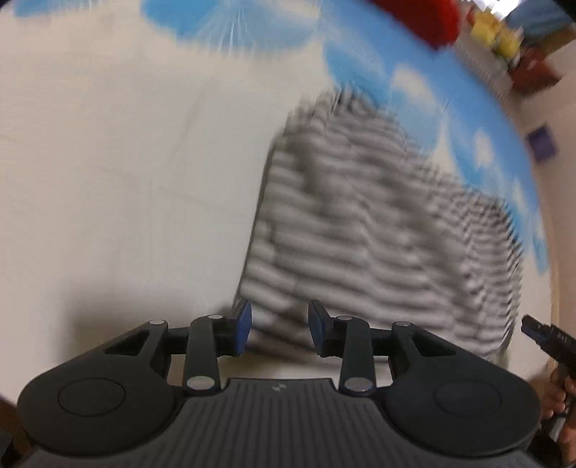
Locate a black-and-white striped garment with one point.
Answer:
[360,230]

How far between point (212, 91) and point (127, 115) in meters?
0.094

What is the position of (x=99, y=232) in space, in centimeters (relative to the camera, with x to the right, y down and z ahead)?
(-14.4, -0.6, 17.5)

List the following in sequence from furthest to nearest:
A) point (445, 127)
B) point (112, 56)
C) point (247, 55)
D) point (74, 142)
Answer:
1. point (445, 127)
2. point (247, 55)
3. point (112, 56)
4. point (74, 142)

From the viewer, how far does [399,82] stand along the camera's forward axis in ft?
1.431

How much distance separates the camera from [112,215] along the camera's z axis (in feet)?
0.600

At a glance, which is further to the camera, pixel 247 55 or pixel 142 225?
pixel 247 55

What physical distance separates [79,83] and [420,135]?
51.2cm

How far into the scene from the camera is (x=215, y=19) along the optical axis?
0.276 m

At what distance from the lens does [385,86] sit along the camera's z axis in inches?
15.90

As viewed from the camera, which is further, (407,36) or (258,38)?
(407,36)

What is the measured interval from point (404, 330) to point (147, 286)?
0.176 m

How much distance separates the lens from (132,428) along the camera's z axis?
1.62 inches

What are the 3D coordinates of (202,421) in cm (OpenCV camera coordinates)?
(-1.8, 4.0, 4.8)

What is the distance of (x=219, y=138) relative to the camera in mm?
238

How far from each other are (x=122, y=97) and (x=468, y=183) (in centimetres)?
60.2

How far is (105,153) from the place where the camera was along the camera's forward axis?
7.41 inches

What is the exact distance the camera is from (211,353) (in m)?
0.073
